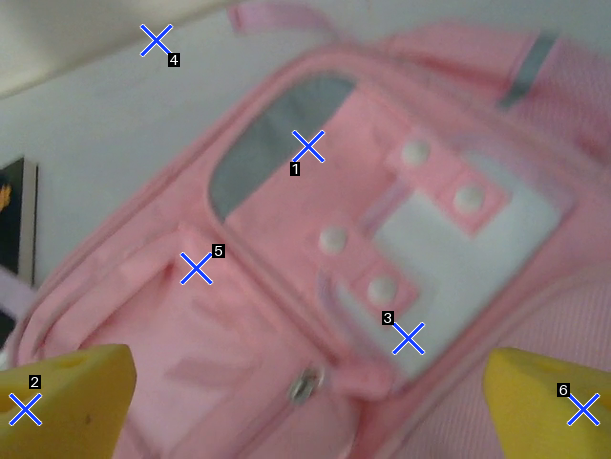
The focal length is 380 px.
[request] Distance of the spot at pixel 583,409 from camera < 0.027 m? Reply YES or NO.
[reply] NO.
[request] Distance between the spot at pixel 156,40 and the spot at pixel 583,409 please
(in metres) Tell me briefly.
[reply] Looks like 0.492 m.
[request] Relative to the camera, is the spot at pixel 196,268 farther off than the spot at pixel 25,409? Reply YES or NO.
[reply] YES.
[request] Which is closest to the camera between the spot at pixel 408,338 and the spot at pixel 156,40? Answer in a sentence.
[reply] The spot at pixel 408,338 is closer to the camera.
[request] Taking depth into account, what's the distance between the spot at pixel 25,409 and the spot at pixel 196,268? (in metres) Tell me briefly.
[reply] Roughly 0.143 m in a straight line.
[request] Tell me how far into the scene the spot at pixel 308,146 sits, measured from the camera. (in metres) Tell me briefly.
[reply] 0.211 m from the camera.
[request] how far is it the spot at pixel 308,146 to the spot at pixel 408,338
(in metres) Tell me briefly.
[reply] roughly 0.114 m
